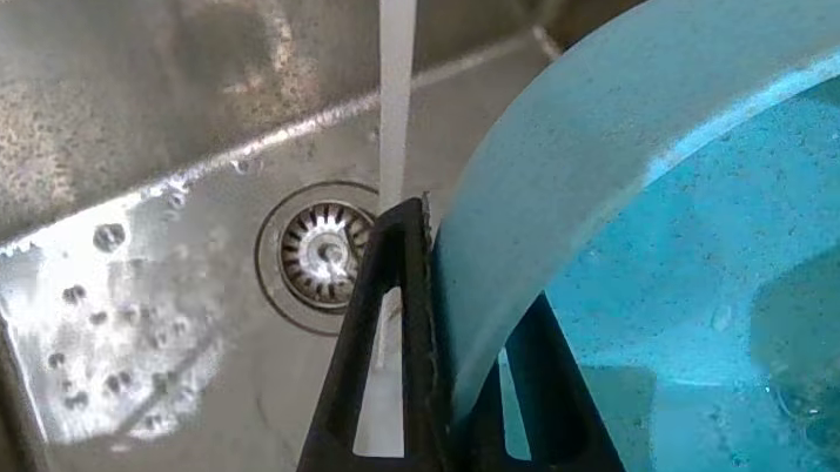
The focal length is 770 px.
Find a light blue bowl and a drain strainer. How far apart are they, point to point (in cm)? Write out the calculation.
Light blue bowl: pixel (786, 182), depth ≈ 14.1 cm
Drain strainer: pixel (316, 229), depth ≈ 56.5 cm
Offset in the image plane ≈ 10.9 cm
Depth offset = 56.5 − 14.1 = 42.4 cm
Total distance = √(offset in the image plane² + depth offset²) = √(10.9² + 42.4²) = 43.8 cm
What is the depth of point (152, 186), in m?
0.565
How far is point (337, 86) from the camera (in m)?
0.568
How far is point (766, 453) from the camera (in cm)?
15.4
